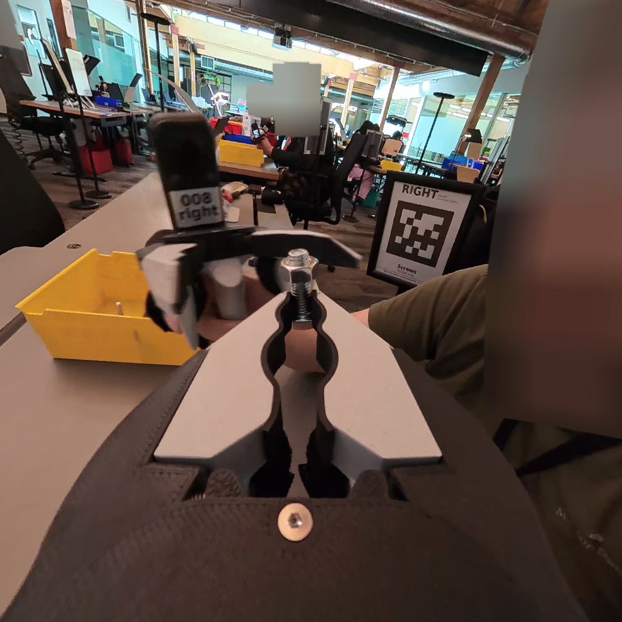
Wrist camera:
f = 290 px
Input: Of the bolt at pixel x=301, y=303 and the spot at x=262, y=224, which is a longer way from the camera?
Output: the spot at x=262, y=224
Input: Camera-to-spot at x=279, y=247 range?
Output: around 19.3cm
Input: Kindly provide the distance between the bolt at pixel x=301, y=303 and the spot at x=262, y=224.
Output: around 123.6cm
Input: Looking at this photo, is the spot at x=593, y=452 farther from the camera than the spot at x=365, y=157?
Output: no
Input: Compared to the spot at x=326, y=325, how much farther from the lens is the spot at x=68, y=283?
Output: around 37.4cm
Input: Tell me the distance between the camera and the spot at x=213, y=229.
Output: around 23.7cm
